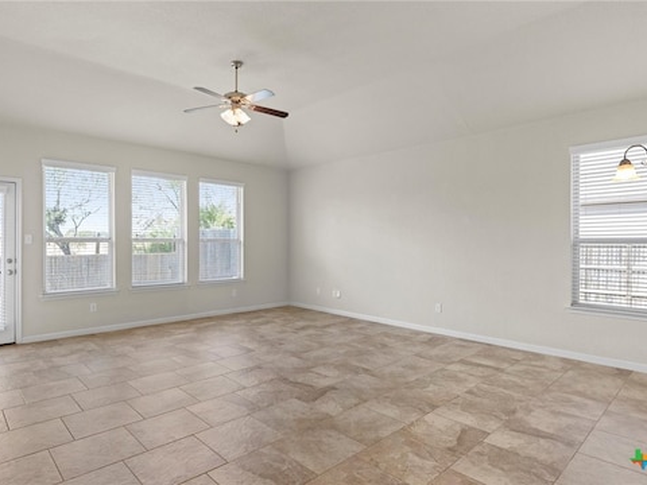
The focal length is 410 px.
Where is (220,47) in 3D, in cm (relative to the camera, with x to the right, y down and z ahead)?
(-102, -192, 396)

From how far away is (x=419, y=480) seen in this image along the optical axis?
231 centimetres

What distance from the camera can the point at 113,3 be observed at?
3.19m

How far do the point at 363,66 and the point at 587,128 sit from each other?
2.60m

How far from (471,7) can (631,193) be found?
9.01 ft

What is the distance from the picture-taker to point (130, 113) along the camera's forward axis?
5315 millimetres

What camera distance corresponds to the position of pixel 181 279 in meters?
6.70

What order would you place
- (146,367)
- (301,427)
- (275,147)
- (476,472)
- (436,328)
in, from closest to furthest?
1. (476,472)
2. (301,427)
3. (146,367)
4. (436,328)
5. (275,147)

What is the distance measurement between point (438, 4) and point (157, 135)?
14.1 ft

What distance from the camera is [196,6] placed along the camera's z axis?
10.7 feet

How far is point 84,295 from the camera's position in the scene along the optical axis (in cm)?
558

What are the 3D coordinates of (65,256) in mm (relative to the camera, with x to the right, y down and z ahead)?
(-3596, 198, 5477)

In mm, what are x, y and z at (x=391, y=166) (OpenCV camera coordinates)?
(1071, -1213, 6528)

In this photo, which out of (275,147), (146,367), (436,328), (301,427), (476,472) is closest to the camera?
(476,472)

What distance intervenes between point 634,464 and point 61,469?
3.42 m

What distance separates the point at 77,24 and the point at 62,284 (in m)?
3.49

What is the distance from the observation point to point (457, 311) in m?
5.76

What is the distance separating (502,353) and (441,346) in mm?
688

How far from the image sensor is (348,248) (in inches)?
283

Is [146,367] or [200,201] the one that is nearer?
[146,367]

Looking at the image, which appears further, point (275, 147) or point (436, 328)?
point (275, 147)

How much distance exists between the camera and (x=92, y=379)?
380 centimetres
